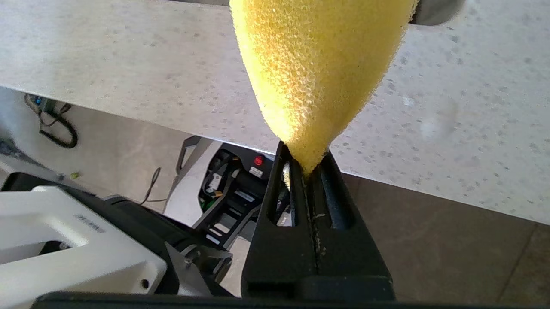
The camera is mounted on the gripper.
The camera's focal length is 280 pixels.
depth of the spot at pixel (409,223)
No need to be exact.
about 101 centimeters

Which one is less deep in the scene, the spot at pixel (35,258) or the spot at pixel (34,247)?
the spot at pixel (35,258)

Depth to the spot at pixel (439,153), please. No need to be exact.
about 19 centimeters

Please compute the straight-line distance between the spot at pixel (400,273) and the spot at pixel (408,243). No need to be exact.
about 13 centimeters

